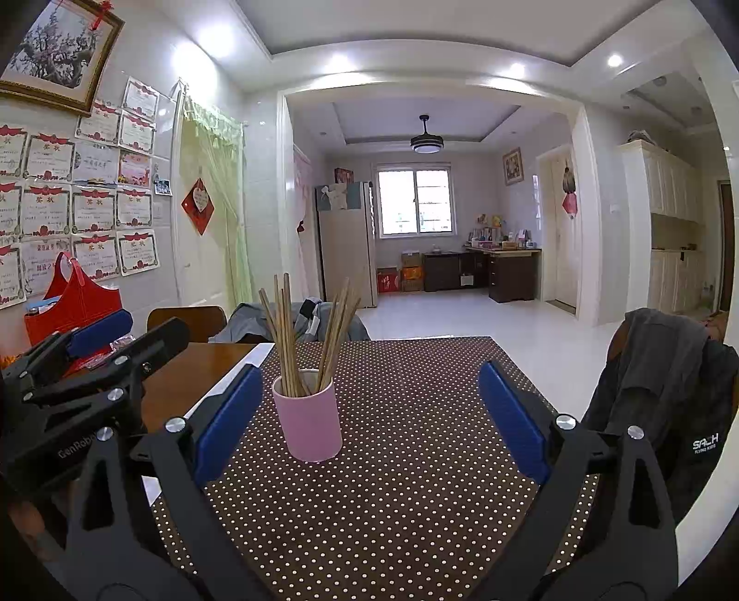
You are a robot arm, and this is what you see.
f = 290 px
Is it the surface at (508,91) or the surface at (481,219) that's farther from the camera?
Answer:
the surface at (481,219)
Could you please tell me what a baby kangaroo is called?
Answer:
A baby kangaroo is called a joey.
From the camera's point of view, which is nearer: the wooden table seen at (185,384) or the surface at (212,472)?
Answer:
the surface at (212,472)
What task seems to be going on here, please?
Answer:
A robot seems to be getting ready to handle something on the table in front of it.
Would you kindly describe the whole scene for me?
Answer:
Dark robot grippers with blue pads reach over a table covered with a brown polka-dot cloth, where a pink cup holds thin wooden sticks. Certificates cover the wall on the left, and a dark jacket hangs over a chair on the right. Behind the table, a bright tiled room has a fridge, a window and a desk.
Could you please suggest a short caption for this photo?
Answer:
Robot grippers in a home
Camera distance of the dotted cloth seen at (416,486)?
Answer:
0.3 m
